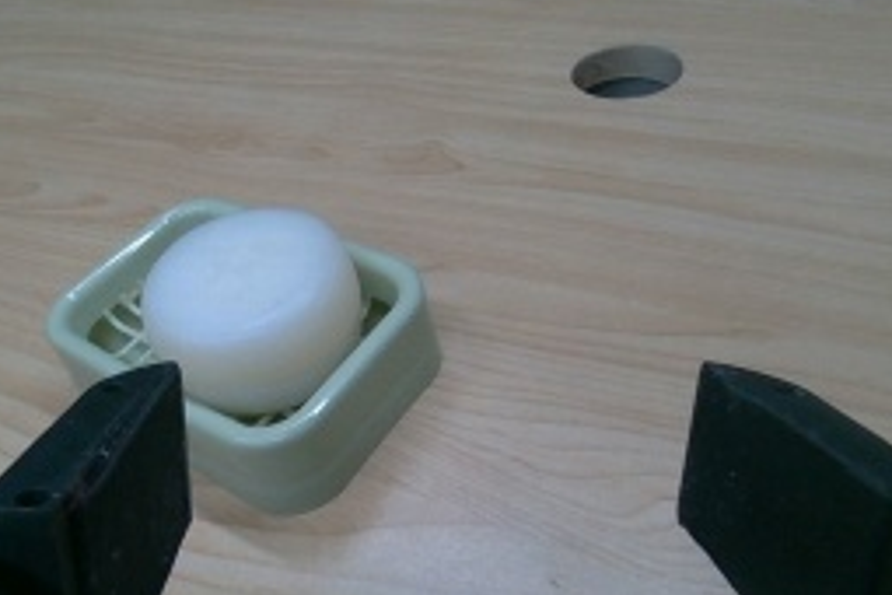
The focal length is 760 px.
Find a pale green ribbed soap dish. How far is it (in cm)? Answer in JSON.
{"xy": [285, 460], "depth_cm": 21.3}
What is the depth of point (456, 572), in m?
0.208
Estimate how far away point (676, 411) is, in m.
0.227
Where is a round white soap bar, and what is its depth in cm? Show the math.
Pixel: (253, 281)
Edge pixels: (145, 313), (358, 313)
Size in pixels = 358 - 145 = 213 px
True size ≈ 6.3 cm
Depth = focal length × true size / size in pixels = 760 × 6.3 / 213 = 22.5 cm
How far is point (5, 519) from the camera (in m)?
0.066
